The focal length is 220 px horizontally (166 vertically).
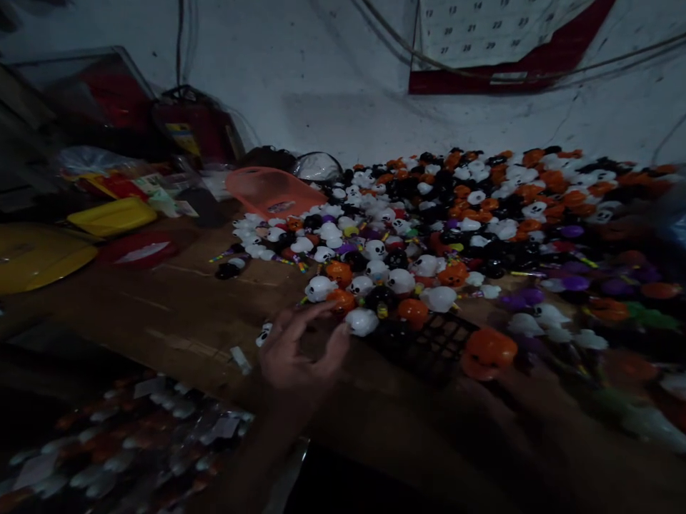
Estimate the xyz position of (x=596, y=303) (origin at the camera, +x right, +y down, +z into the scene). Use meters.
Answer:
(0.390, 0.096, 0.319)

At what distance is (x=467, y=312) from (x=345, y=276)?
215mm

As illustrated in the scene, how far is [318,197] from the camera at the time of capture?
73.2 cm

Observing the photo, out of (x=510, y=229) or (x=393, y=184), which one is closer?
(x=510, y=229)

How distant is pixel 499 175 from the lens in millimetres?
518

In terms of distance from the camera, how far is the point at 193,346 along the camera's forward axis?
1.154 feet

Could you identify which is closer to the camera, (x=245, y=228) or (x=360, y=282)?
(x=360, y=282)

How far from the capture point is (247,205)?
63.7 centimetres

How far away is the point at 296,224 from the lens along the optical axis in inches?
20.44

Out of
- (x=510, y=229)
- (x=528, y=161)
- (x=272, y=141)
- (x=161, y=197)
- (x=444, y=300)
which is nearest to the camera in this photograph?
(x=444, y=300)

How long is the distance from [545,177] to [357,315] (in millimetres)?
595

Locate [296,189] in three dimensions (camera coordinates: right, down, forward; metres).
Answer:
(-0.150, -0.291, 0.742)

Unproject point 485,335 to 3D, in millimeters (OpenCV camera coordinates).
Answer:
(115, 84, 174)

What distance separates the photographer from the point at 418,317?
0.245 metres

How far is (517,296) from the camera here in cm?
33.8

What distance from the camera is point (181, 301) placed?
1.406 ft

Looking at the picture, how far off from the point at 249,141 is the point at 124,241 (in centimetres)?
73.0

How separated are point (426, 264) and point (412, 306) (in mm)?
96

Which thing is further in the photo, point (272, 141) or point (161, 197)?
point (272, 141)

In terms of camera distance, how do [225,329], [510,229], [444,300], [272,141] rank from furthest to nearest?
1. [272,141]
2. [510,229]
3. [225,329]
4. [444,300]

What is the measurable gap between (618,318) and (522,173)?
16.34 inches

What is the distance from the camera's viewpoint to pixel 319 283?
28.6 centimetres

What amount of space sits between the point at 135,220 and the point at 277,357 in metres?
0.702
